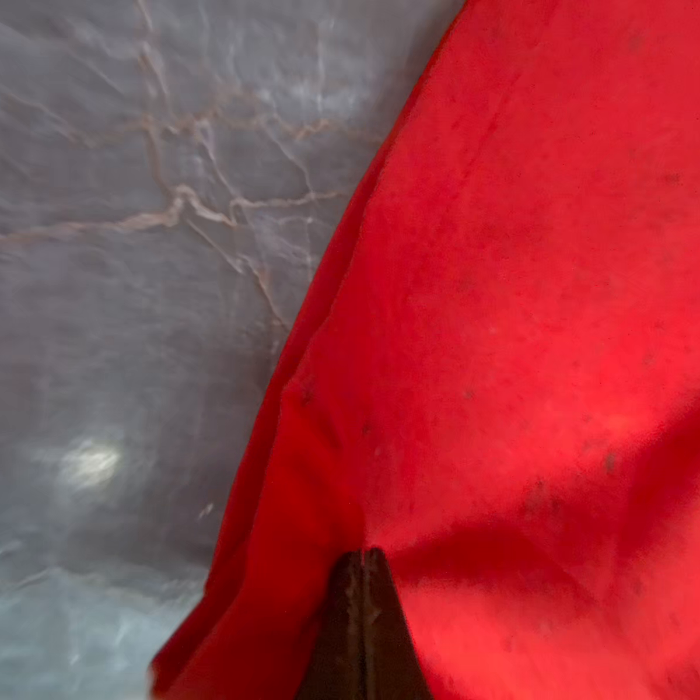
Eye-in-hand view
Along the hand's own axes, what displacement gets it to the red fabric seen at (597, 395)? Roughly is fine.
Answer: It's 7 centimetres right, 3 centimetres up and 3 centimetres forward in the gripper's frame.
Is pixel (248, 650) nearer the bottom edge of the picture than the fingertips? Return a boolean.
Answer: True.
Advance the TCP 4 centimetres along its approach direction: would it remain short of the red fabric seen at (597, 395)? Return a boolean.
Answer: false
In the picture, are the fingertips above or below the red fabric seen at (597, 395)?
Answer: In the picture, the fingertips are below the red fabric seen at (597, 395).
